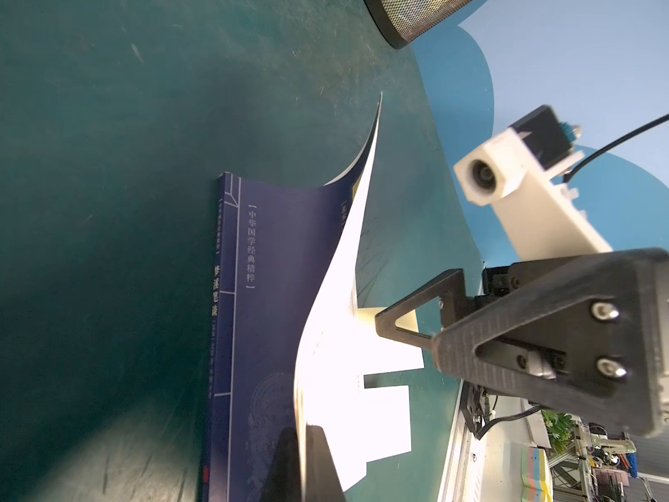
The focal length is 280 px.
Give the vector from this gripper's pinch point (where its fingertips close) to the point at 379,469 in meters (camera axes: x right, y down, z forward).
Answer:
(0.046, 0.117, 0.140)

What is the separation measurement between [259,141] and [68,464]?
179mm

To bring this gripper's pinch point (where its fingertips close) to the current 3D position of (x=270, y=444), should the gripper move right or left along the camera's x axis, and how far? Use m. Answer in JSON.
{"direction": "left", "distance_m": 0.024}

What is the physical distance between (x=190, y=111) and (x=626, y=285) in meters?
0.209

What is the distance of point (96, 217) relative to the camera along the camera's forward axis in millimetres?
109

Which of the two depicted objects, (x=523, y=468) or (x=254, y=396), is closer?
(x=254, y=396)

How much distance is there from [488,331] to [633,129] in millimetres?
612

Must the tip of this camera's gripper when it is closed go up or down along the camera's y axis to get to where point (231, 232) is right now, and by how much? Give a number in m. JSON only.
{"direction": "up", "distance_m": 0.063}

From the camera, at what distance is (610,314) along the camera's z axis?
0.118m

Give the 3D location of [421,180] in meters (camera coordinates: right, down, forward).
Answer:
(0.130, -0.100, 0.449)

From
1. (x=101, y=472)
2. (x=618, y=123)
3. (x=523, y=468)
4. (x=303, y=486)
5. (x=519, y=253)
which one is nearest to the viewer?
(x=303, y=486)

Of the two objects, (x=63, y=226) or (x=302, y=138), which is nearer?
(x=63, y=226)

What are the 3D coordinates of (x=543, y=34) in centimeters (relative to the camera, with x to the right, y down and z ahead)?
(34.5, -33.6, 51.7)

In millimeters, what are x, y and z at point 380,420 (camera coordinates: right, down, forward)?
(39, 136, 241)

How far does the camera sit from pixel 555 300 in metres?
0.119

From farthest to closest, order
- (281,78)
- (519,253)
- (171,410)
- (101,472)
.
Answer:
(281,78)
(519,253)
(171,410)
(101,472)

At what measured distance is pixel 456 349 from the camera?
13.6cm

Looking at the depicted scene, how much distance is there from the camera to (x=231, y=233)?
0.153m

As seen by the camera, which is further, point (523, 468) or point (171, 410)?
point (523, 468)

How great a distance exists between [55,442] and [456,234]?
0.572 metres

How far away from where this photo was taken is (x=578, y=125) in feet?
1.770

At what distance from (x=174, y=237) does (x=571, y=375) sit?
189 mm

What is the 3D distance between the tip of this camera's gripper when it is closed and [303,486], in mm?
30

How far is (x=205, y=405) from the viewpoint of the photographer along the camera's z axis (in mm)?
130

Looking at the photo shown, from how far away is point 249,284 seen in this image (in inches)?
5.99

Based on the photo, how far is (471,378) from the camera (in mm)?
134

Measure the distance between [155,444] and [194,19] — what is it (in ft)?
0.705
